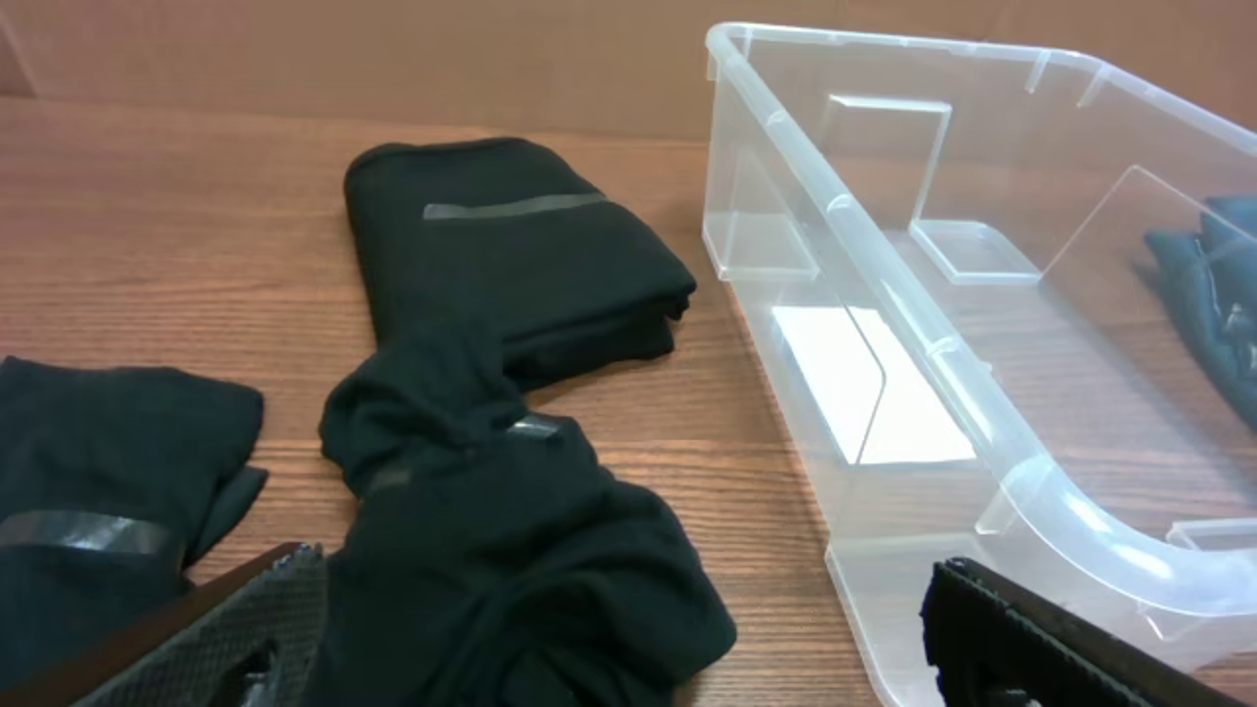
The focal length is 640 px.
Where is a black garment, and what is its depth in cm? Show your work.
Pixel: (546, 262)
Opposite edges: (365, 273), (670, 253)
Size in pixels = √((670 - 365)² + (273 - 253)²) = 306 px
True size ≈ 16.9 cm
Distance = focal length × true size / size in pixels = 640 × 16.9 / 306 = 35.3 cm
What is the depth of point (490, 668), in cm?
18.7
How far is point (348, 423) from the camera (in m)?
0.259
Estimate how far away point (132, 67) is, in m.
0.521
